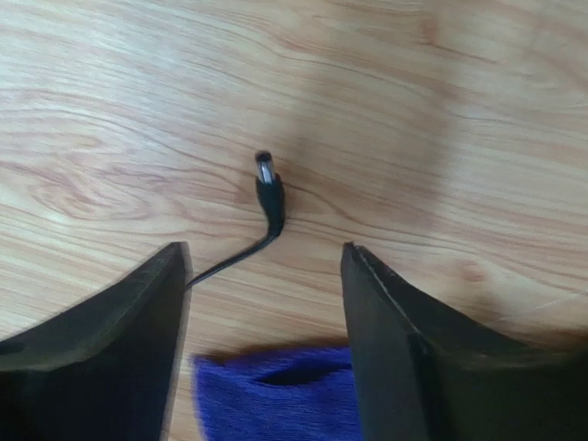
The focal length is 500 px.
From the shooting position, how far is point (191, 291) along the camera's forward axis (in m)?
0.194

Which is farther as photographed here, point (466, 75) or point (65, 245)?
point (65, 245)

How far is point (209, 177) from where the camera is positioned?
0.171 meters

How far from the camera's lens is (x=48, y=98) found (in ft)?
0.536

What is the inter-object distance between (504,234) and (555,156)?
29 millimetres

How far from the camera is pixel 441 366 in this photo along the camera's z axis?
63 mm

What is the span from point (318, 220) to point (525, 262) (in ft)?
0.232

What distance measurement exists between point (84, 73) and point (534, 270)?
6.46 inches

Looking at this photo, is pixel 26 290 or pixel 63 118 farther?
pixel 26 290

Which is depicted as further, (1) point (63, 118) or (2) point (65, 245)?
(2) point (65, 245)

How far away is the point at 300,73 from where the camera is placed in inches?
5.99

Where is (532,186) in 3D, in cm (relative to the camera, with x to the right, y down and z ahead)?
(7.5, -1.1, 16.1)

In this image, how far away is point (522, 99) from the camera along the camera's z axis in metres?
0.150

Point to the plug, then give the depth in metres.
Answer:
(271, 188), 0.169 metres

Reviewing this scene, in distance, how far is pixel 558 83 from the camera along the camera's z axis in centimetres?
14.7

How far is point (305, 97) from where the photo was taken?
15.5cm

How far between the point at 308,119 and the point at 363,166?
2.3cm

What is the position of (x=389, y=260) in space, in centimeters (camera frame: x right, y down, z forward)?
(3.3, 1.4, 17.9)
